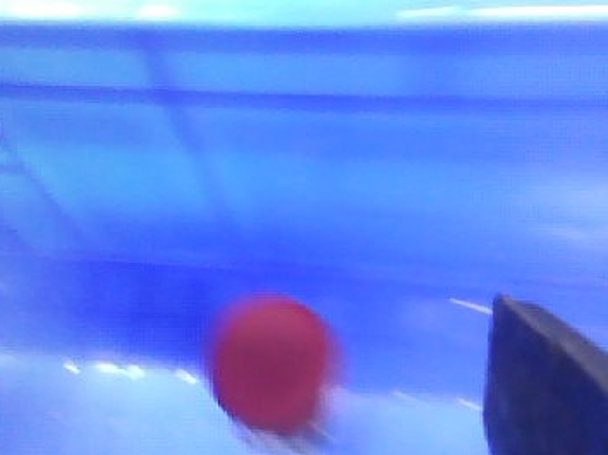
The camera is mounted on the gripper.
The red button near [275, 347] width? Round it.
4 centimeters.
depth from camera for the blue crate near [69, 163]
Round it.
29 centimeters.
